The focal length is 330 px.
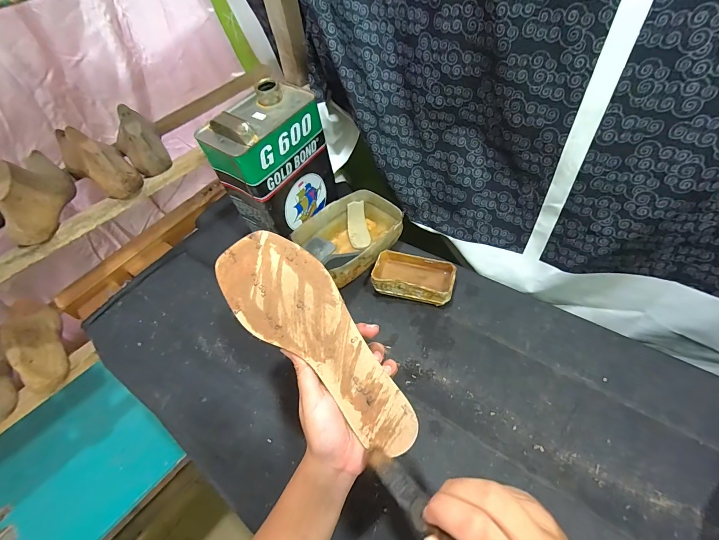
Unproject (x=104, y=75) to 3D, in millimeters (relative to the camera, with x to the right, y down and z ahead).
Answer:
(-645, -491, 835)

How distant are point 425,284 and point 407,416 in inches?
11.03

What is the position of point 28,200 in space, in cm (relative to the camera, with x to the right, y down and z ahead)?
(-44.0, -9.3, 43.9)

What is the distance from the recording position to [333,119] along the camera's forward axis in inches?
27.05

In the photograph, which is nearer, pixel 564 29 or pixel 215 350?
pixel 564 29

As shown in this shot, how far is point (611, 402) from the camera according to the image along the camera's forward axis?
421 millimetres

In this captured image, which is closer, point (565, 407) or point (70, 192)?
point (565, 407)

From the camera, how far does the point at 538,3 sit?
393 millimetres

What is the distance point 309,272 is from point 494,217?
450 millimetres

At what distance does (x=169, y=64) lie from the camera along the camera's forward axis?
2.902ft

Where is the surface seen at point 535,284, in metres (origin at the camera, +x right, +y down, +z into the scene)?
(0.338, 0.027, 0.634)

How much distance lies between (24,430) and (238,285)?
82.6 cm

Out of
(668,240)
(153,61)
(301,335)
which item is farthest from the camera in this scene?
(153,61)

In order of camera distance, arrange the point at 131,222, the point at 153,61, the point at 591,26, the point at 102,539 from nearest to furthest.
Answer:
1. the point at 591,26
2. the point at 102,539
3. the point at 153,61
4. the point at 131,222

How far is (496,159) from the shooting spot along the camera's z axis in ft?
1.846

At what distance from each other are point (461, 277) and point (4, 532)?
3.192 feet

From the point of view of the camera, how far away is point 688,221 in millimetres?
467

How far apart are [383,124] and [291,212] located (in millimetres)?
243

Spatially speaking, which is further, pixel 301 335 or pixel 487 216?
pixel 487 216

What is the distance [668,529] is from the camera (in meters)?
0.360

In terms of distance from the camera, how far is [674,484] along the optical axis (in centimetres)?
38.5

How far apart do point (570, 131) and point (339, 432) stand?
47.9 cm

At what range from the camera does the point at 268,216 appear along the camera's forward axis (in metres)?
0.527
